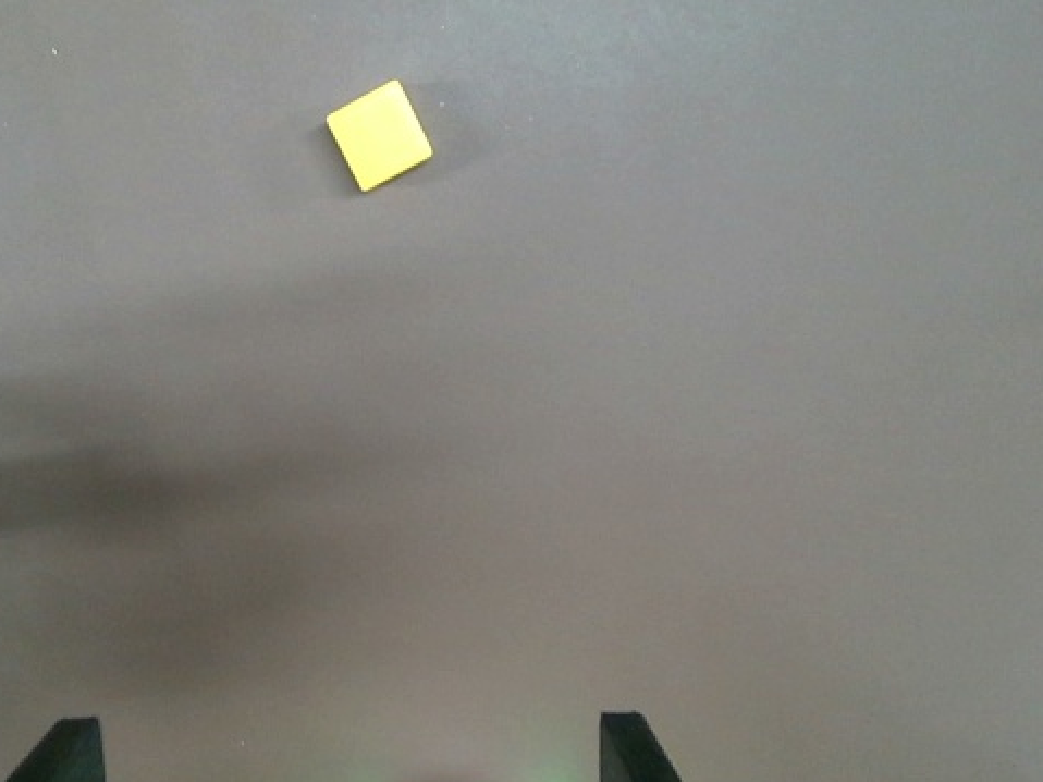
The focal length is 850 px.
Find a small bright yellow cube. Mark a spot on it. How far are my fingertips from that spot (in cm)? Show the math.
Where the fingertips would meet: at (352, 728), depth ≈ 16.4 cm
Small bright yellow cube: at (382, 136), depth ≈ 51.6 cm
Forward = object depth − fingertip depth = 51.6 − 16.4 = 35.2 cm
Right of the fingertips ≈ -0.5 cm
Down from the fingertips ≈ -23.5 cm
Total distance = √(forward² + right² + down²) = √(35.2² + (-0.5)² + (-23.5)²) = 42.3 cm
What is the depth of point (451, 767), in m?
0.714
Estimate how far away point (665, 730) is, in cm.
70.0
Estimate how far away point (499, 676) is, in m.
0.685
